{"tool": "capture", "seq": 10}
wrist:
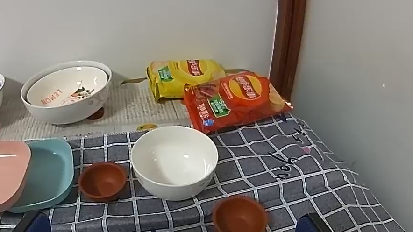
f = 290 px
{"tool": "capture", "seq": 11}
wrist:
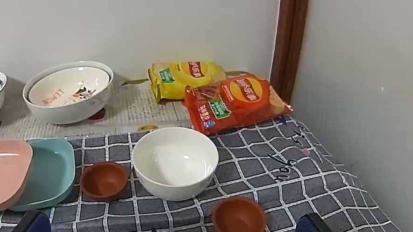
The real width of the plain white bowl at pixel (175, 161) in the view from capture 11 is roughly twelve centimetres.
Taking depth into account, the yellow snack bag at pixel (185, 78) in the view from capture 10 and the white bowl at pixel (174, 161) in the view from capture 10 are twenty-two centimetres apart.
